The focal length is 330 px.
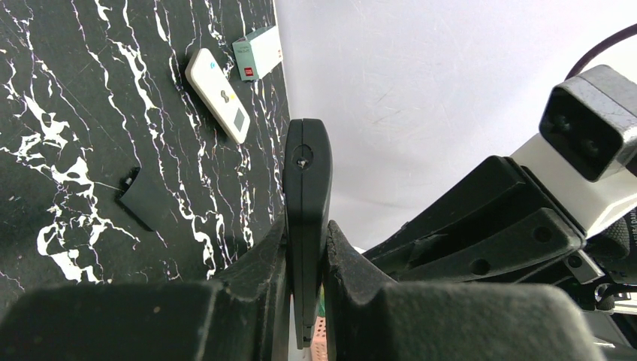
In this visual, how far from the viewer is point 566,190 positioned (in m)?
0.170

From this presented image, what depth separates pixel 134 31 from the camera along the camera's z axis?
0.979 feet

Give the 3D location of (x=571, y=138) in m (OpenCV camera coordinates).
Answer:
(0.131, -0.023, 0.162)

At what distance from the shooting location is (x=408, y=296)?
0.034 metres

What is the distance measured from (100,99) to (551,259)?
32.7 cm

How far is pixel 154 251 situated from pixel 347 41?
55.7 centimetres

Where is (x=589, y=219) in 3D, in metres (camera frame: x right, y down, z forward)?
(0.139, 0.018, 0.161)

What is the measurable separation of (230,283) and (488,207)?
0.158m

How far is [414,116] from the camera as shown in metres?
0.704

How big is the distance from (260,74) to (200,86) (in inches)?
5.72

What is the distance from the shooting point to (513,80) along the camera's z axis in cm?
62.1

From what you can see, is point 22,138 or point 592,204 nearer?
point 592,204

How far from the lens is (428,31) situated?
62.8cm

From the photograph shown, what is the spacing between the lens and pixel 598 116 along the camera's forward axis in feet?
0.467

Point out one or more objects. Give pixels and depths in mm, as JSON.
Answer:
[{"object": "flat black battery cover", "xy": [146, 199], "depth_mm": 309}, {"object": "black marbled table", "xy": [67, 113], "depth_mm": 239}, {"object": "black remote control", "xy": [306, 177], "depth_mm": 87}, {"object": "white remote", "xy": [218, 95], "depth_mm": 397}, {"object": "small grey-green box", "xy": [258, 53], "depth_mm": 482}]

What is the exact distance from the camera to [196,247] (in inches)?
15.37

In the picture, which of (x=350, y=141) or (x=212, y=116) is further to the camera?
(x=350, y=141)

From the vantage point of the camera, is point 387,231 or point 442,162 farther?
point 387,231
